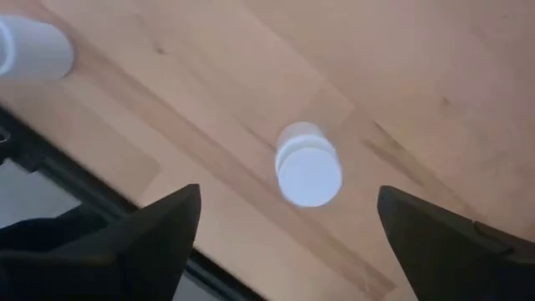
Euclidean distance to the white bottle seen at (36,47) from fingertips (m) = 0.20
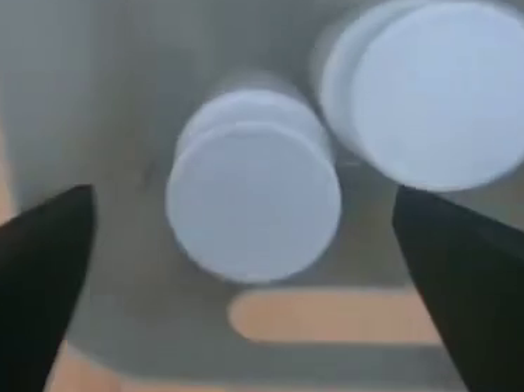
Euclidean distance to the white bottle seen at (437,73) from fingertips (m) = 0.05
